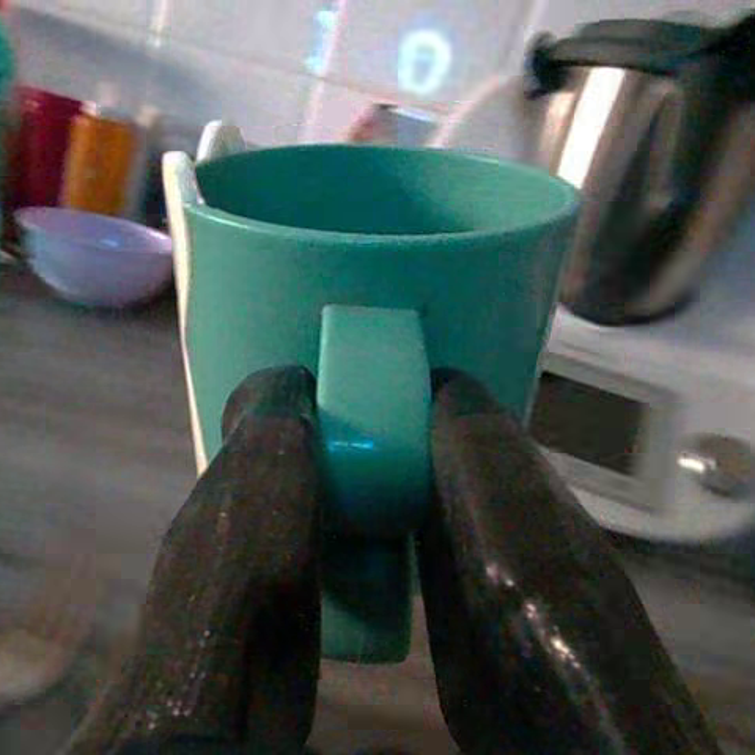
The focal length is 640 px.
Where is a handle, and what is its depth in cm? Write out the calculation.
Position in the image: (371, 349)
Endpoints: (374, 309), (374, 661)
Apparent span = 661 - 309 = 352 px
Physical span ≈ 4.9 cm
Depth = focal length × physical span / apparent span = 640 × 4.9 / 352 = 8.9 cm
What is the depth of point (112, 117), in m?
0.626
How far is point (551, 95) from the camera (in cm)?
45.6
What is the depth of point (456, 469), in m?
0.068
